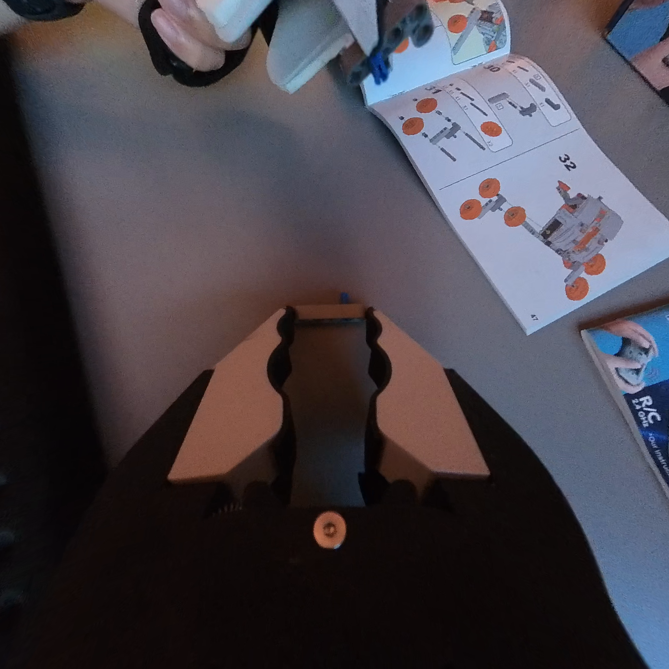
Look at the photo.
**How far is the blue pin at pixel <379, 68> from where the picture was taken?
a) 6.4 cm b) 9.8 cm c) 23.5 cm d) 15.2 cm**
b)

**What's nearer the camera in this picture, the spot at pixel <5, 561> or the open instruction booklet at pixel <543, 202>?
a) the open instruction booklet at pixel <543, 202> b) the spot at pixel <5, 561>**
b)

**Depth order question: does the thin dark axle at pixel <327, 321> come after the spot at pixel <404, 379> going away from the camera?
a) No b) Yes**
b)

**Distance, the blue pin at pixel <379, 68> to the open instruction booklet at pixel <543, 202>?
a) 14.2 cm b) 9.5 cm c) 6.4 cm d) 21.2 cm**
a)

**In the actual world, the spot at pixel <404, 379> is how far from the thin dark axle at pixel <327, 321>?
a) 7.2 cm b) 14.2 cm c) 3.7 cm d) 28.0 cm**
a)

**How far into the scene is the spot at pixel <93, 302>, counting from the camera?
a) 49.7 cm b) 27.7 cm c) 15.5 cm d) 8.6 cm**
c)

**Calculate the distance from the spot at pixel <429, 289> to the spot at pixel <510, 421>.
a) 12.1 cm b) 8.2 cm c) 17.8 cm**
b)

**How much is the distance from the spot at pixel <93, 302> to the spot at pixel <49, 564>?
a) 17.2 cm b) 11.8 cm c) 8.1 cm d) 5.6 cm**
b)

